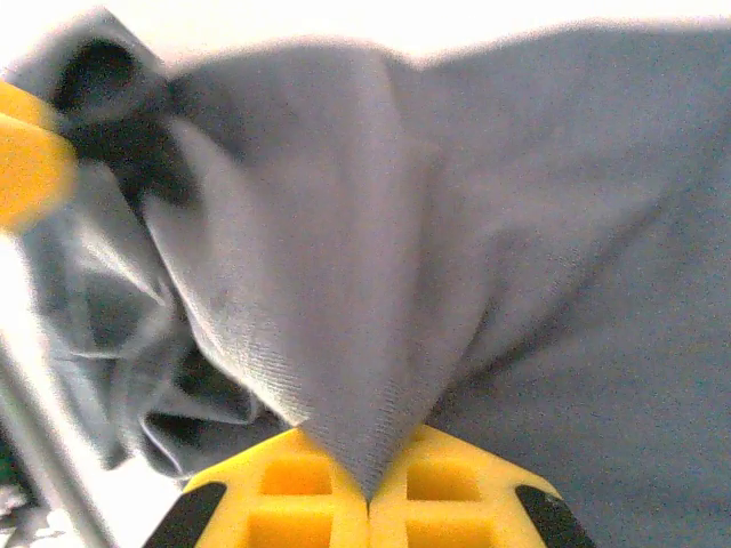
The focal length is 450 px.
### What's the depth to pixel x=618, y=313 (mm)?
Looks like 144 millimetres.

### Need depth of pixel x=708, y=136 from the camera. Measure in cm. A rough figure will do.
It's roughly 14 centimetres from the lens.

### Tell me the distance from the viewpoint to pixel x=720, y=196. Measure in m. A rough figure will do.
About 0.14 metres.

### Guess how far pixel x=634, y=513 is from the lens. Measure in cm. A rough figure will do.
It's about 13 centimetres away.

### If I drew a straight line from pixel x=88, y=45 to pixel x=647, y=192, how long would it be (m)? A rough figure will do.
Roughly 0.22 metres.

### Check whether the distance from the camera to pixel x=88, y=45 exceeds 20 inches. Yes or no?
no

